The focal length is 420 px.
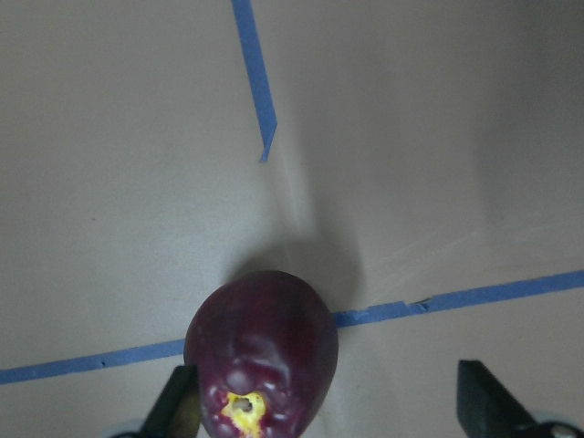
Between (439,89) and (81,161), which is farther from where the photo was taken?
(81,161)

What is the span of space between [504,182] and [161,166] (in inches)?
7.31

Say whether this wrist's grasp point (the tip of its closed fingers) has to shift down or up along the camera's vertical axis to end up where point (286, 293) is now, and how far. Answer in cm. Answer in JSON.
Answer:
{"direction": "up", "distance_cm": 2.3}

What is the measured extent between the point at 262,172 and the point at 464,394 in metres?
0.144

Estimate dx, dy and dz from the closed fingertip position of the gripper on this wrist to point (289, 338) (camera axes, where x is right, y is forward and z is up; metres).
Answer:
(-0.014, 0.029, 0.005)

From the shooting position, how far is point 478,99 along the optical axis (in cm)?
21.5

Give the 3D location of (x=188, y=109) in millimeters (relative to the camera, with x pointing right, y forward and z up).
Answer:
(-59, 228, 58)

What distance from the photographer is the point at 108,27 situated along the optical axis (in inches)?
8.81

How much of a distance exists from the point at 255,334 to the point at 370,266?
0.081 metres

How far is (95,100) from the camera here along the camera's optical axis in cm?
23.1

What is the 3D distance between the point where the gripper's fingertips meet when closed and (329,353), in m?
0.046

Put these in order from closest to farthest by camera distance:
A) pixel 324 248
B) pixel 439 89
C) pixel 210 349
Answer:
pixel 210 349, pixel 439 89, pixel 324 248

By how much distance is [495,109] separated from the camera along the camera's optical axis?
21.6cm

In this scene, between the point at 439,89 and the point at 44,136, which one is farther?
the point at 44,136

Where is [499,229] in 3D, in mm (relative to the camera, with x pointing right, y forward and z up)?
(109, 227, -7)

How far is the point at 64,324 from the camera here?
259 mm

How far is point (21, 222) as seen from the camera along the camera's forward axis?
0.815ft

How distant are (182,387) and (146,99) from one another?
16.1 cm

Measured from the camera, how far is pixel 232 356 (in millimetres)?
184

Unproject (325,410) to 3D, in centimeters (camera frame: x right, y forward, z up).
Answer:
(1.7, 25.5, -11.8)

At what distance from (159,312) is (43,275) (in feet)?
0.243

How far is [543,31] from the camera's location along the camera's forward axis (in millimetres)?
207

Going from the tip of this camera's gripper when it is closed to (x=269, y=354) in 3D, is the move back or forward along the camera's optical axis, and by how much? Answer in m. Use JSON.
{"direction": "forward", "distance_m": 0.025}

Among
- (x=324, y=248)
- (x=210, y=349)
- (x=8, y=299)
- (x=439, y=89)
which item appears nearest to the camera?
(x=210, y=349)

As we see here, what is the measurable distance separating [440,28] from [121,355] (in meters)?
0.259

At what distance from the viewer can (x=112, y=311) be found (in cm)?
25.4
